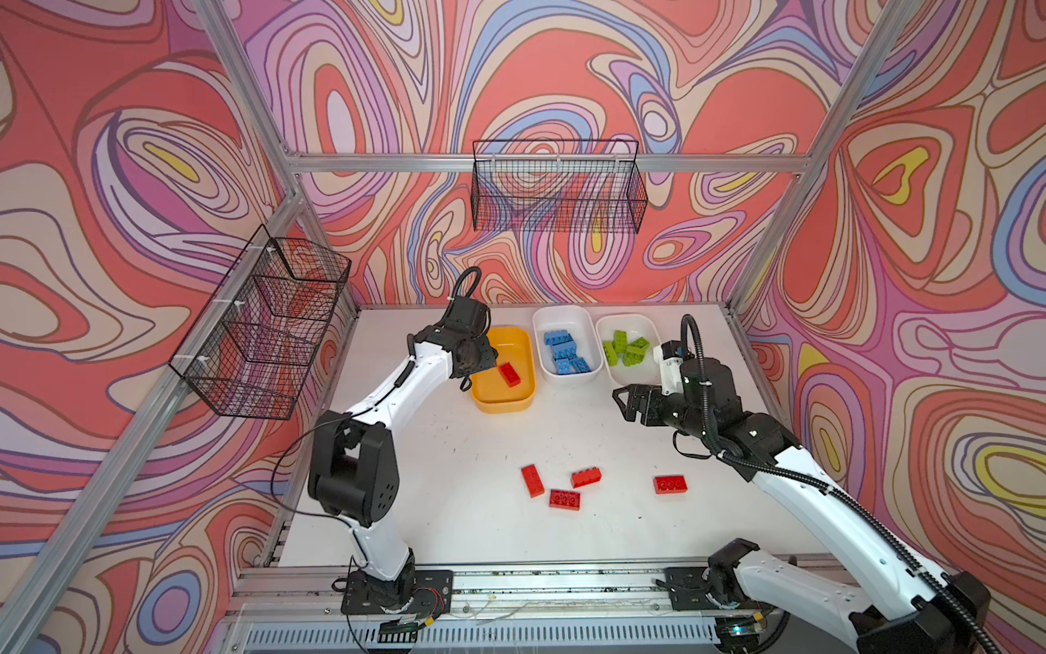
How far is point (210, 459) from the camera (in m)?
0.710
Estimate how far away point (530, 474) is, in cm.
88.4
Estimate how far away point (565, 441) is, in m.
0.963
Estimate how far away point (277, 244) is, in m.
0.845
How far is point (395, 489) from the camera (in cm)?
52.4
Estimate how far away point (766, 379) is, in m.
1.130
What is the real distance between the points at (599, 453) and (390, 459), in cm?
56.6
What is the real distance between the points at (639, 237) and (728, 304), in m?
0.402
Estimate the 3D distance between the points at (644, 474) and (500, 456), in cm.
32.7
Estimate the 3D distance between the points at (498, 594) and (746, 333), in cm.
102.0
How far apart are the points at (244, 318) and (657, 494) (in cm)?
90.9
